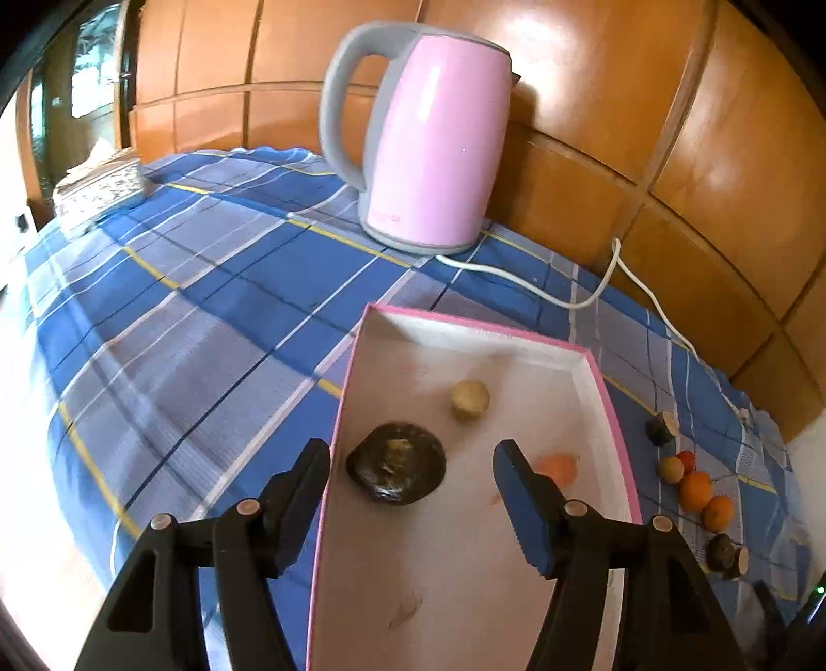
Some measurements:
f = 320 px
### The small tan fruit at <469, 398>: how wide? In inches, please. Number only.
1.0

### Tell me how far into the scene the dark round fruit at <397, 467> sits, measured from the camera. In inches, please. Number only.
5.8

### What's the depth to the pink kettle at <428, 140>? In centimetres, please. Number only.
24.0

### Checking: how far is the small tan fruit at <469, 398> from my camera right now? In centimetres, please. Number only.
19.5

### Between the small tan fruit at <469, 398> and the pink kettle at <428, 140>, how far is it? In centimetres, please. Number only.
23.1

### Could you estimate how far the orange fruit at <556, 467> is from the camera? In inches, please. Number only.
6.9

